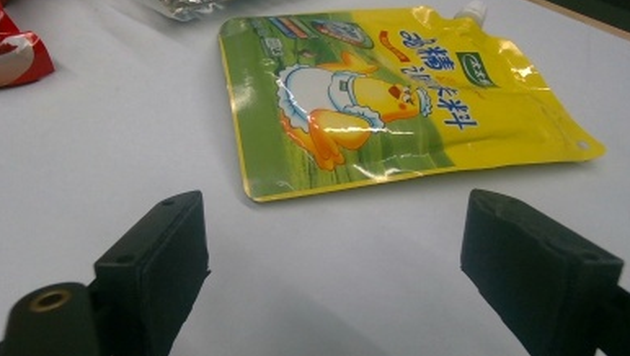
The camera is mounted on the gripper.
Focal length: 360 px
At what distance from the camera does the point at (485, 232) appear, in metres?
It's about 0.085 metres away.
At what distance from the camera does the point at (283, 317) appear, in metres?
It's about 0.126 metres away.
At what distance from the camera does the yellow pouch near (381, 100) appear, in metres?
It's about 0.178 metres away.
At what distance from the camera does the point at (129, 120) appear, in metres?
It's about 0.174 metres away.
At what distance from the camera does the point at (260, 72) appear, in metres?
It's about 0.176 metres away.
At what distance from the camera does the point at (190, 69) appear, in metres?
It's about 0.206 metres away.
